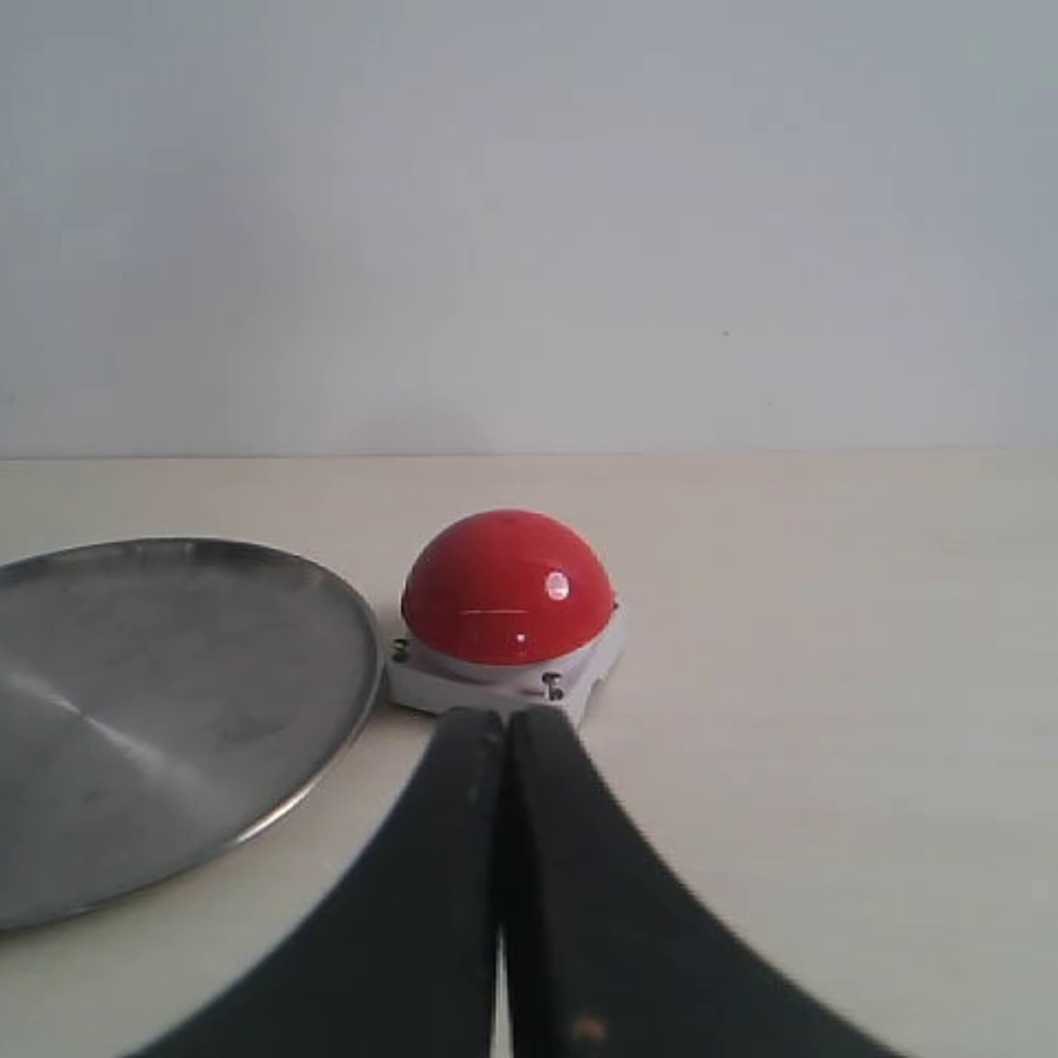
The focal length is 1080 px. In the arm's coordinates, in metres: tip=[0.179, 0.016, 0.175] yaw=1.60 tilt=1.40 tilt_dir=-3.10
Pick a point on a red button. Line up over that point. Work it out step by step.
Red button: at (505, 589)
Where the gripper would land: below the image
Offset right in the image: about -0.003 m
Offset up in the image: about 0.280 m
Image right, in the arm's axes = (cos(yaw), sin(yaw)) = (cos(1.60), sin(1.60)) = (-0.029, 1.000)
Image up, in the arm's axes = (-sin(yaw), cos(yaw)) = (-1.000, -0.029)
Move = offset right * image right + offset up * image up = -0.003 * (-0.029, 1.000) + 0.280 * (-1.000, -0.029) = (-0.280, -0.011) m
New position = tip + move = (0.179, 0.016) + (-0.280, -0.011) = (-0.101, 0.005) m
Length of the move = sqrt((-0.280)^2 + (-0.011)^2) = 0.280 m
Lined up before moving (within 0.02 m)? 0.280 >= 0.02, so no
